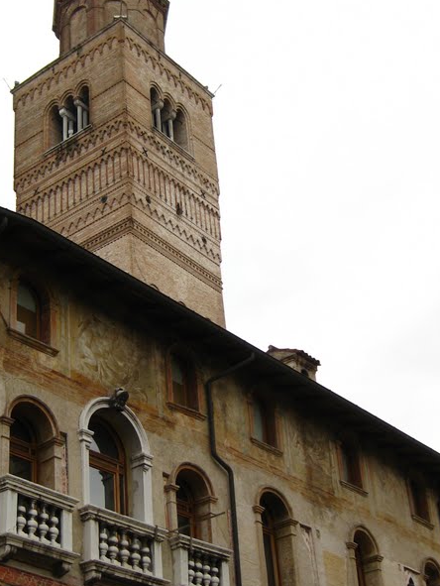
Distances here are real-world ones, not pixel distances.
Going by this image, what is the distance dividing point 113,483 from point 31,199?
1281 inches

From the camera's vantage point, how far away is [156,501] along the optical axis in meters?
18.3

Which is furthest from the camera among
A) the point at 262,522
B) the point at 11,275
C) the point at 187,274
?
the point at 187,274

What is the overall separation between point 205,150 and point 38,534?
38.3 metres

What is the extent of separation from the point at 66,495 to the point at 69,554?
93 centimetres

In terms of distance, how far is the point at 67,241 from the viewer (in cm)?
1796

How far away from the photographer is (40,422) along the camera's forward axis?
1713cm

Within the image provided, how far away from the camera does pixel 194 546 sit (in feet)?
59.5

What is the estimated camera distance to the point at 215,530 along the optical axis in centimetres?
1932

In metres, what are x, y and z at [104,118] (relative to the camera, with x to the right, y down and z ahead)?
(-4.80, -7.25, 48.23)

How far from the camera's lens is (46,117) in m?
51.0

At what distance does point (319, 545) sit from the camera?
21.8 m

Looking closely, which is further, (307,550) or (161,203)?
(161,203)

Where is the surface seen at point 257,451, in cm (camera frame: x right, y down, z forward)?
(68, 291, 2129)

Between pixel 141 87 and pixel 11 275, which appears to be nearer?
pixel 11 275

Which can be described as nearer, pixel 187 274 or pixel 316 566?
pixel 316 566

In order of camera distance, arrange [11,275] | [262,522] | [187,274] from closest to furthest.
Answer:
[11,275], [262,522], [187,274]

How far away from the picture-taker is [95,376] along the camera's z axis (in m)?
18.3

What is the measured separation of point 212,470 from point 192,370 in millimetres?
1875

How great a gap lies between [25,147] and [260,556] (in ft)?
113

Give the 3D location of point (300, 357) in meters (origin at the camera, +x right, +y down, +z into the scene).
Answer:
(2.15, 1.72, 31.09)

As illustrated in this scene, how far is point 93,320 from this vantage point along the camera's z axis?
18901 millimetres

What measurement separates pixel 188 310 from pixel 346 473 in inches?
243
